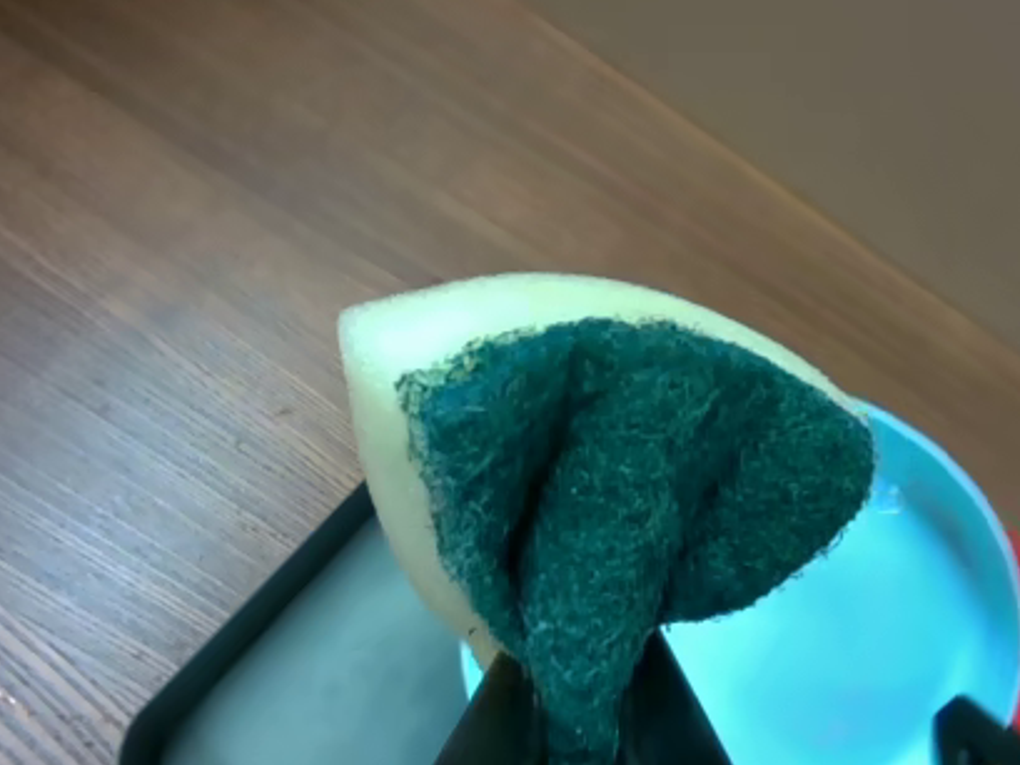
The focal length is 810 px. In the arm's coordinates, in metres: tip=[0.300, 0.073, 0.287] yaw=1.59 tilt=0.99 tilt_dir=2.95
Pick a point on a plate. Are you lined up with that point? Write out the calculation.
Plate: pixel (926, 621)
Where the gripper would land if lowered vertically: (580, 668)
Gap right in the image ≈ 0.167 m
Gap up in the image ≈ 0.045 m
Image right, in the arm's axes = (cos(yaw), sin(yaw)) = (cos(1.59), sin(1.59)) = (-0.019, 1.000)
Image up, in the arm's axes = (-sin(yaw), cos(yaw)) = (-1.000, -0.019)
Move = gap right × image right + gap up × image up = 0.167 × (-0.019, 1.000) + 0.045 × (-1.000, -0.019) = (-0.048, 0.166) m
Goal = tip + move = (0.300, 0.073) + (-0.048, 0.166) = (0.252, 0.239) m
Length of the move = √((-0.048)² + 0.166²) = 0.173 m
Lined up (within 0.02 m)? 0.173 ≥ 0.02, so no
